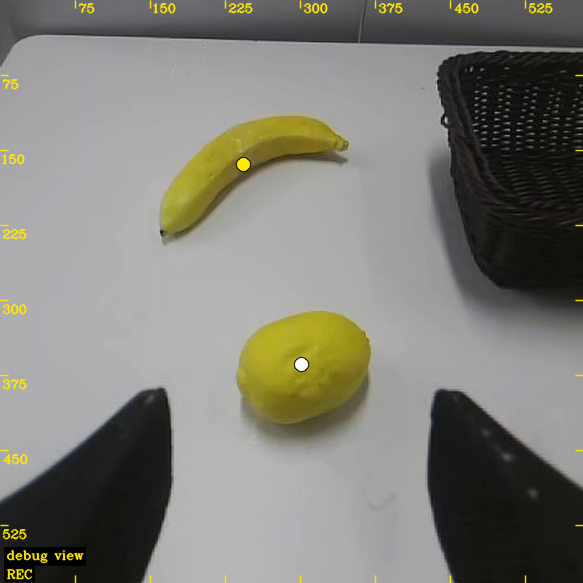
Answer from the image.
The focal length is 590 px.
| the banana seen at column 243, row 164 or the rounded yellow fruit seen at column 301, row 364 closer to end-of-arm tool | the rounded yellow fruit |
